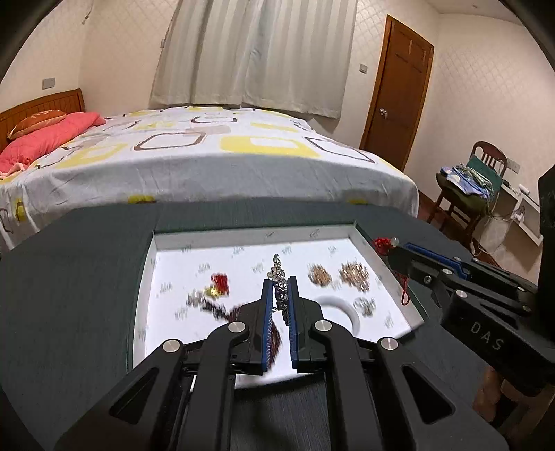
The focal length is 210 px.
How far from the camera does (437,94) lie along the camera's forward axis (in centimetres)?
158.6

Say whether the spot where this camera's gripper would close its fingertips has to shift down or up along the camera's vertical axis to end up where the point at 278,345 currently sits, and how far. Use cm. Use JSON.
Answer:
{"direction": "down", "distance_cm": 8.2}

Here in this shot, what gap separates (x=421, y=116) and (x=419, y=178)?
0.80m

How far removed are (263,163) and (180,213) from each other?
0.707ft

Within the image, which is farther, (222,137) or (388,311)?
(222,137)

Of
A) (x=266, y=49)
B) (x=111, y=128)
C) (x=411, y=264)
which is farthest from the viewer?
(x=266, y=49)

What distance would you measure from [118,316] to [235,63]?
179.4cm

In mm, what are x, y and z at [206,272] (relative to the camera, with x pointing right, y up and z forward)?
(-97, -52, 262)

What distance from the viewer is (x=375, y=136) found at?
6.413ft

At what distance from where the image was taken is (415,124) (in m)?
1.95

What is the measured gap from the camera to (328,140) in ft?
2.75

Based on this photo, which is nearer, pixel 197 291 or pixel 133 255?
pixel 197 291

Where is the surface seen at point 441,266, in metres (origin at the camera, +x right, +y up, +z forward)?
(0.099, -0.021, 0.102)

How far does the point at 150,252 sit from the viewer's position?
9.63 inches

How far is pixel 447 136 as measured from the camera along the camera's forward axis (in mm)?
1657

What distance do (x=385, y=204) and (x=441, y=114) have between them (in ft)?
7.34

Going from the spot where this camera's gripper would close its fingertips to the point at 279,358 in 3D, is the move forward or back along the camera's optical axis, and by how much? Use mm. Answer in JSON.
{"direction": "forward", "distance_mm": 56}

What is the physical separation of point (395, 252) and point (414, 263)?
1.9 centimetres

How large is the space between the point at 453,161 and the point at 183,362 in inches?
103.93

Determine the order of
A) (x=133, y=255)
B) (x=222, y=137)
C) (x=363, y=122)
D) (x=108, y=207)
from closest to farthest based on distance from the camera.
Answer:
1. (x=133, y=255)
2. (x=108, y=207)
3. (x=222, y=137)
4. (x=363, y=122)

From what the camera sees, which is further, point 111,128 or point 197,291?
point 111,128

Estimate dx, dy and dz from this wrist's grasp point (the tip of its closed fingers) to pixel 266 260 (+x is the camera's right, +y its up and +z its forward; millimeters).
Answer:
(-19, -5, 168)

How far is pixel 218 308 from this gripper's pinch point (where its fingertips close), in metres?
0.13

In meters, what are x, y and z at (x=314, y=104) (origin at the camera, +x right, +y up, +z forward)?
(0.296, 1.119, 1.618)

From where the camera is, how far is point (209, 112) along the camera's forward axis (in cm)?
117.0

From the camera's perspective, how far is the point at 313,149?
0.58 metres

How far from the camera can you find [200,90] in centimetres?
132.4
